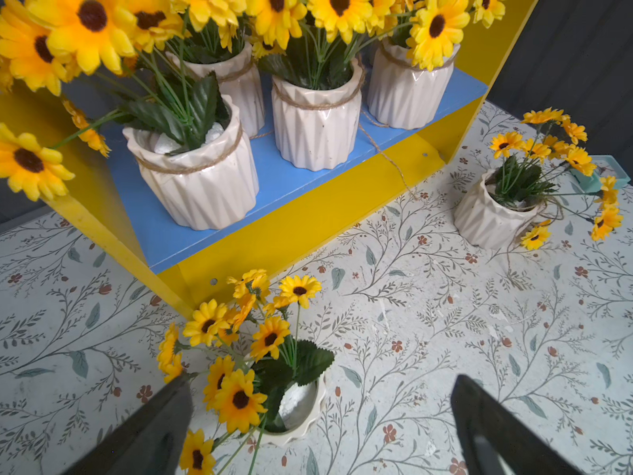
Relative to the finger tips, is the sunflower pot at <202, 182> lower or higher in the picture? The sunflower pot at <202, 182> is higher in the picture.
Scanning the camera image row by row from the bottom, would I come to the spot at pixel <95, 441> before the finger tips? Yes.
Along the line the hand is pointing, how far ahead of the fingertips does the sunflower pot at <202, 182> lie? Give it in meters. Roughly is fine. Approximately 0.13 m.
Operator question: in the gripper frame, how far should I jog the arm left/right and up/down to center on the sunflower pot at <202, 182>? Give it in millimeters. Go 88 mm to the left and 32 mm up.
